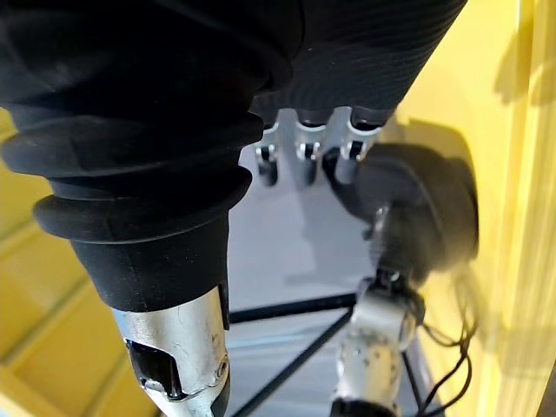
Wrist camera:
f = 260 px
- How far is it from the point at x=360, y=404 over to the point at x=370, y=77 (mm)?
- The distance is about 336 mm.
- camera to the point at x=360, y=404 distance pls
In mm, please.
- It's 293 mm away.
- The point at x=368, y=139 or the point at x=523, y=42, which one's closer?
- Pretty sure it's the point at x=368, y=139.
- Determine whether the point at x=134, y=342 is located at a distance greater than 100 mm from the camera. Yes or no?
- No.
- Guess how far the point at x=370, y=77 is from the lens. In mm, please.
- 81 mm from the camera.
- 44 mm: is the point at x=185, y=367 farther than that from the camera? Yes or no?
- Yes.
- Estimate the camera's range to the point at x=430, y=51. In mm, please.
- 74 mm from the camera.
